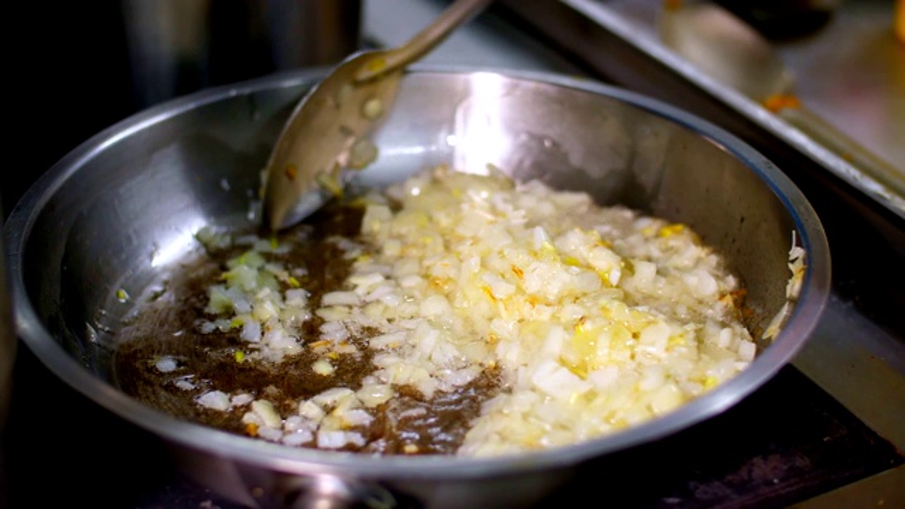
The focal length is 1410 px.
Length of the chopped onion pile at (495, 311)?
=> about 180 millimeters
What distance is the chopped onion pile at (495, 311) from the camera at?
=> about 475 millimeters
